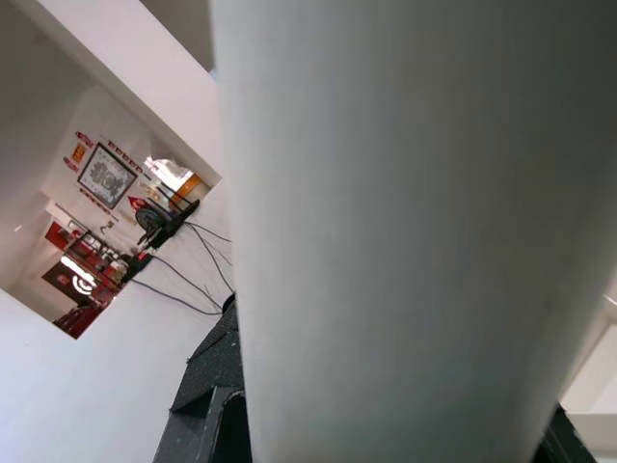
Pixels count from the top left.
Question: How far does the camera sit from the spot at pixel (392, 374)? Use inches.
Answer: It's roughly 2.0 in from the lens.

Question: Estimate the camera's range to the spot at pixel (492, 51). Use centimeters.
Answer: About 3.8 cm from the camera.

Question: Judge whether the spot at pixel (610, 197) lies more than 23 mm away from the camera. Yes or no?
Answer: yes

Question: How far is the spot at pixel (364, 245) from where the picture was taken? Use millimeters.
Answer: The spot at pixel (364, 245) sits about 46 mm away.

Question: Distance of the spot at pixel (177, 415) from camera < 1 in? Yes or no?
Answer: no

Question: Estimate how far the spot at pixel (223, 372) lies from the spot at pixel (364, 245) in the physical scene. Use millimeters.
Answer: It's about 38 mm.

